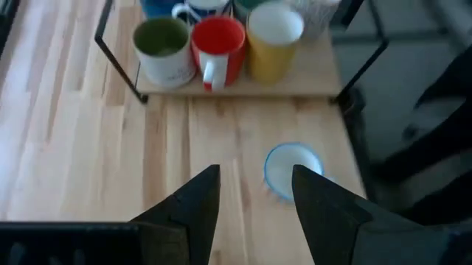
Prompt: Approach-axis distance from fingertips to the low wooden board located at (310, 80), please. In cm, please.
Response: About 39.2 cm along the axis.

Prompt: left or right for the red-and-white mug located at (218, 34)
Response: Should be left.

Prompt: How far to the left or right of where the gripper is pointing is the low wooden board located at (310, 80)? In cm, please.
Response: I'd say 13.6 cm to the right.

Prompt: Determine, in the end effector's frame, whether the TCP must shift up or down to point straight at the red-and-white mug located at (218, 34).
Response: The gripper should go up.

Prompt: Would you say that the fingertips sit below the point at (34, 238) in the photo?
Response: No.

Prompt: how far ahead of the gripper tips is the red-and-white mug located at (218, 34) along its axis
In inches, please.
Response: 13.4 in.

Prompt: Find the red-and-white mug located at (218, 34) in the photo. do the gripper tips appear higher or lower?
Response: In the photo, the gripper tips appear lower than the red-and-white mug located at (218, 34).

